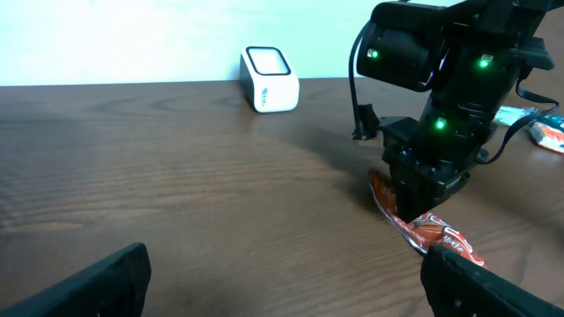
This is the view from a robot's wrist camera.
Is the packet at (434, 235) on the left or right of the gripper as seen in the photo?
right
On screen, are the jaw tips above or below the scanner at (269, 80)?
below
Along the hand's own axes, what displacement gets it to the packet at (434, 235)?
right by 17.0 centimetres, down by 14.7 centimetres, forward by 18.1 centimetres
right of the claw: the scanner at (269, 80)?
no
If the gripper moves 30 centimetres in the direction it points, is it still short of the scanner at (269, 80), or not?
yes
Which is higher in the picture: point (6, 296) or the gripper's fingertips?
the gripper's fingertips
